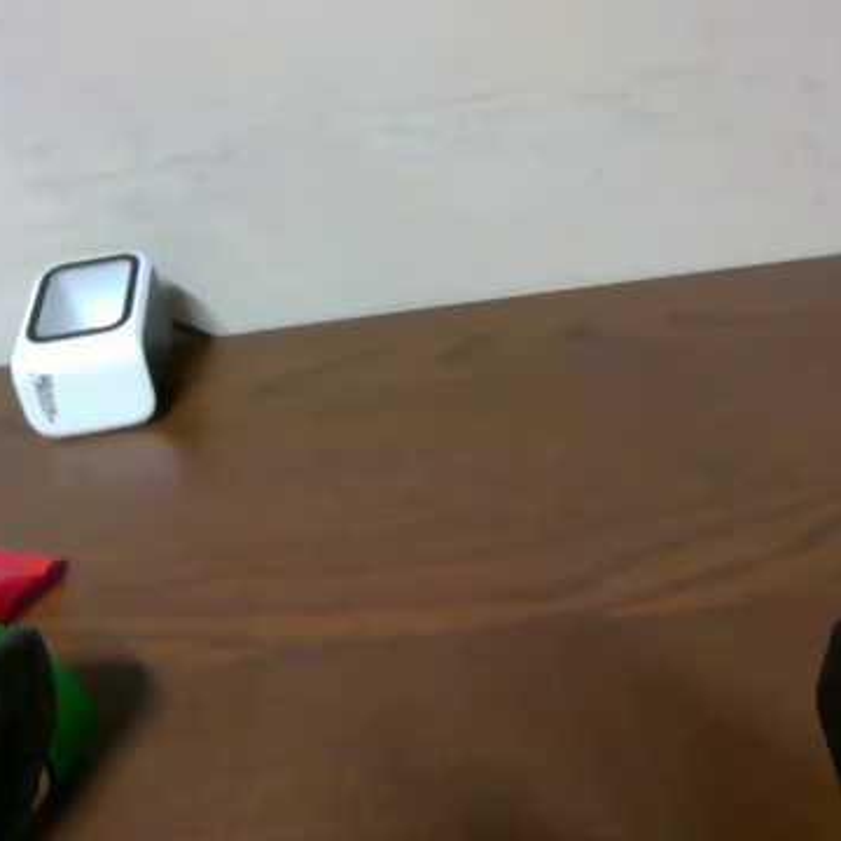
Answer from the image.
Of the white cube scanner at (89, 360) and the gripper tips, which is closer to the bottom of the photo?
the gripper tips
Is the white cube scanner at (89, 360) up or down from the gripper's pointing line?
down
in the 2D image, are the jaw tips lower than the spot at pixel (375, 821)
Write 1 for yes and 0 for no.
0
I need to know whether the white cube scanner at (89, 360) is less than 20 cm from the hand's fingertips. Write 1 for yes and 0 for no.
0
